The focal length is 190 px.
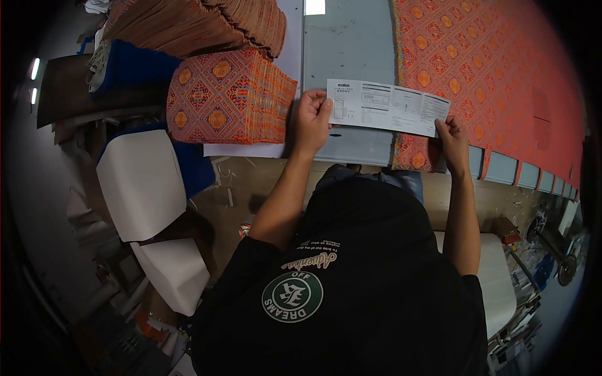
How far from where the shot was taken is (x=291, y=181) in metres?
0.395

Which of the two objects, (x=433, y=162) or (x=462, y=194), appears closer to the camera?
(x=462, y=194)

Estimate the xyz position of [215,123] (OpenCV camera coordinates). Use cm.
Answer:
(-15.0, -10.9, 30.3)

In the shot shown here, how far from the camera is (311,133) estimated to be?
37.7 centimetres

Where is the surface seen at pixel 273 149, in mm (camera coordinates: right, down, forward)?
(-74, -96, 499)

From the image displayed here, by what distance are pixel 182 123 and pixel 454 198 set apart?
597 millimetres

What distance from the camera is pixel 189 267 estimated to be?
1.270 meters

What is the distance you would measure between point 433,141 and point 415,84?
0.142 m

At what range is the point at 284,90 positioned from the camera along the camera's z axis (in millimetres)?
390

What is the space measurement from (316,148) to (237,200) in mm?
1432

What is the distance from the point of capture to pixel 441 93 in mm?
334

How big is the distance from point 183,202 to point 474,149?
1.499 meters

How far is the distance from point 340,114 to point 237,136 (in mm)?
215

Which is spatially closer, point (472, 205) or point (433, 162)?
point (472, 205)

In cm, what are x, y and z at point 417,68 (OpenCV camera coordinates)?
(27.6, -27.9, 33.2)

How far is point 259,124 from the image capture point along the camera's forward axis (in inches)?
13.06

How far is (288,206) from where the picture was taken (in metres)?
0.390

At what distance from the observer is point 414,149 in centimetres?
39.4

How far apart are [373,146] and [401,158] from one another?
0.074m

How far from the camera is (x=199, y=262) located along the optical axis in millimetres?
1371
